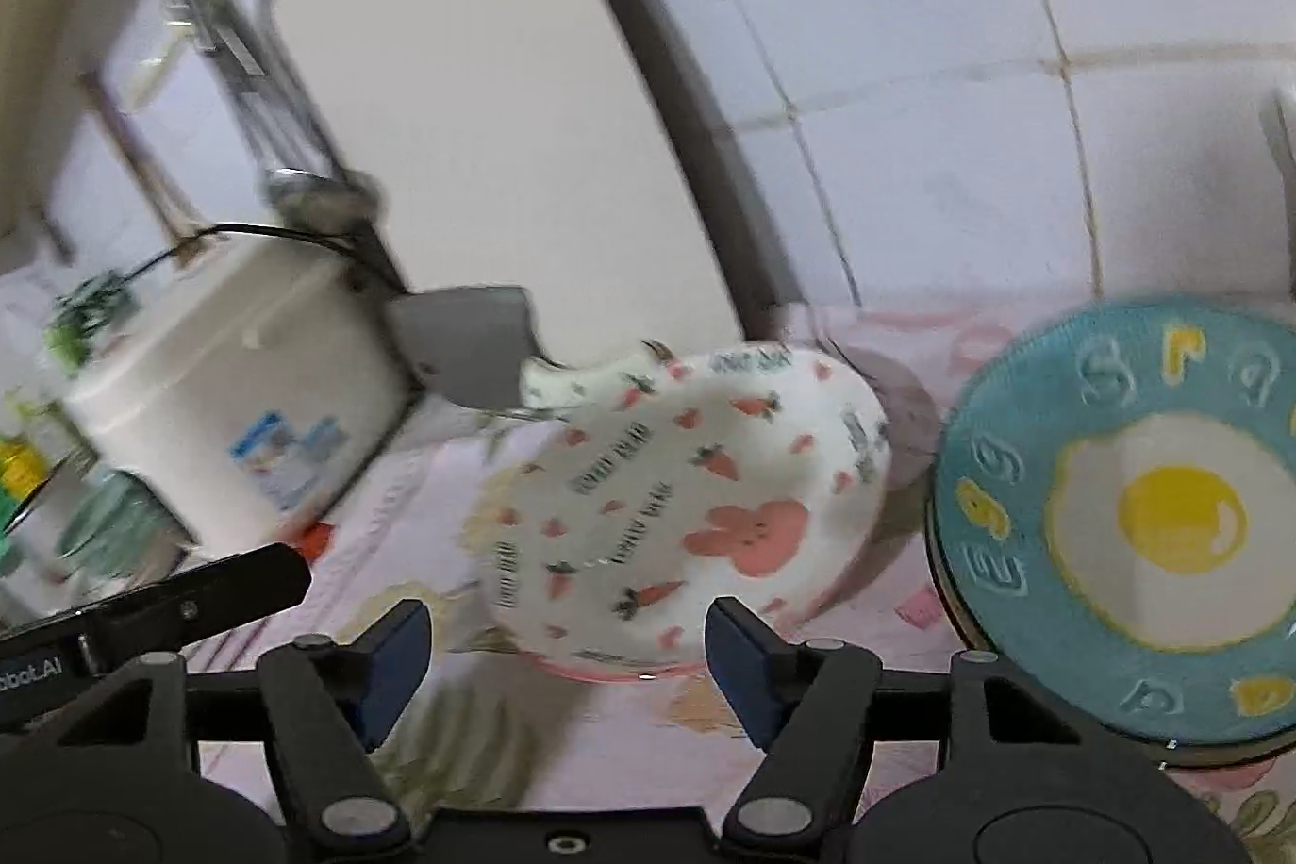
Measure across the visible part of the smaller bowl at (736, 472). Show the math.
True size ≈ 19.5 cm
Opposite edges: (490, 603), (884, 419)
Size in the image = √((884 − 490)² + (603 − 419)²) = 435 px
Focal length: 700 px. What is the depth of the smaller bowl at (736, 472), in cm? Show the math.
Distance from the camera = focal length × true size / size in the image = 700 × 19.5 / 435 = 31.4 cm
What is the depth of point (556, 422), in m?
0.459
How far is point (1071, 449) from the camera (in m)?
0.228
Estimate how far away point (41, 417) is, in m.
1.369
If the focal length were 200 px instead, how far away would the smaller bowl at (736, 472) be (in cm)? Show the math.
Distance from the camera = focal length × true size / size in the image = 200 × 19.5 / 435 = 9.0 cm
